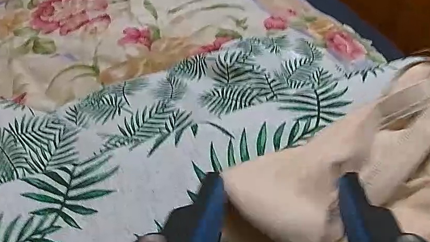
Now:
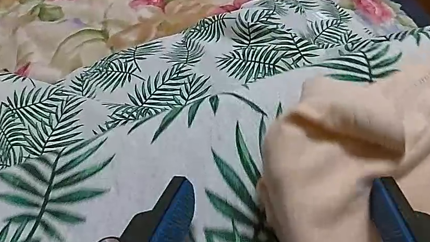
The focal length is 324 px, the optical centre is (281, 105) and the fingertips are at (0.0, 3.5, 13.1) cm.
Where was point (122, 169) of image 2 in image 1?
[125, 177]
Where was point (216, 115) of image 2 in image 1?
[196, 139]
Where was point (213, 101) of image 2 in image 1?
[194, 128]
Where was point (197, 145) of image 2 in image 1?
[182, 161]
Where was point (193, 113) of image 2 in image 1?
[178, 137]
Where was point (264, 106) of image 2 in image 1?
[236, 132]
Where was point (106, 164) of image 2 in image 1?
[113, 172]
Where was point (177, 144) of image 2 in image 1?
[167, 160]
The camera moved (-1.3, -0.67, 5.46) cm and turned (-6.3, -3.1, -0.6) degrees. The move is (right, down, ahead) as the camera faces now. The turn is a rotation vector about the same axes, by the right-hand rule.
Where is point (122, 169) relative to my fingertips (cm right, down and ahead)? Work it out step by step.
In image 1: (125, 177)
Lens distortion: large, but it has little effect on this depth
Without the rotation = (125, 177) rotated by (6.3, 3.1, 0.6) degrees = (148, 138)
Shift in y = 138 − 169 = -31 px
Pixels from centre = 138 − 105 = 33 px
Depth = (focal length × move down − pixels from centre × move ahead) ÷ shift = (324 × (-0.67) − 33 × 5.46) ÷ (-31) = (-217.08 − 180.18) ÷ (-31) = -397.26 ÷ (-31) = 12.8 cm
Right of the camera ≈ -7.0 cm
Down from the camera ≈ 2.8 cm
Offset = (right, down, depth) − fingertips = (-7.0, 2.8, 12.8) − (0.0, 3.5, 13.1) = (-7.0, -0.7, -0.3) cm
If I closed now, would that point be between the fingertips? no
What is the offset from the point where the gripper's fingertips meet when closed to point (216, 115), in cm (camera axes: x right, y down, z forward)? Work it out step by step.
In image 1: (196, 139)
Lens distortion: too large to triangulate
Depth by eye ≈ 16.5 cm
Right of the camera = (x − centre x) × depth ÷ focal length = (216 − 281) × 16.5 ÷ 324 = -3.3 cm
Down from the camera = (y − centre y) × depth ÷ focal length = (115 − 105) × 16.5 ÷ 324 = 0.5 cm
Offset = (right, down, depth) − fingertips = (-3.3, 0.5, 16.5) − (0.0, 3.5, 13.1) = (-3.3, -3.0, 3.4) cm
If I closed now, would that point be between the fingertips? no
